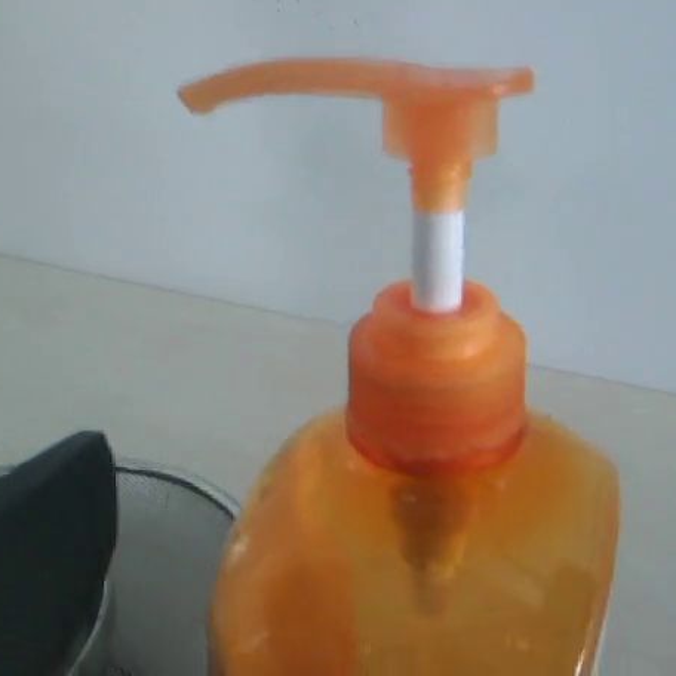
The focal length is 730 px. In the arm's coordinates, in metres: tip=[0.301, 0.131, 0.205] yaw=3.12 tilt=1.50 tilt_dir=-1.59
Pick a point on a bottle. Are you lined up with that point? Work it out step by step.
Bottle: pixel (438, 395)
Where the gripper would land if lowered vertically: (428, 607)
Gap right in the picture ≈ 0.003 m
Gap up in the picture ≈ 0.014 m
Picture right, in the arm's axes = (cos(yaw), sin(yaw)) = (cos(3.12), sin(3.12)) = (-1.000, 0.022)
Picture up, in the arm's axes = (-sin(yaw), cos(yaw)) = (-0.022, -1.000)
Move = gap right * picture right + gap up * picture up = 0.003 * (-1.000, 0.022) + 0.014 * (-0.022, -1.000) = (-0.003, -0.014) m
Target = tip + move = (0.301, 0.131) + (-0.003, -0.014) = (0.298, 0.117) m
Length of the move = sqrt((-0.003)^2 + (-0.014)^2) = 0.014 m
Lined up (within 0.02 m)? 0.014 < 0.02, so yes
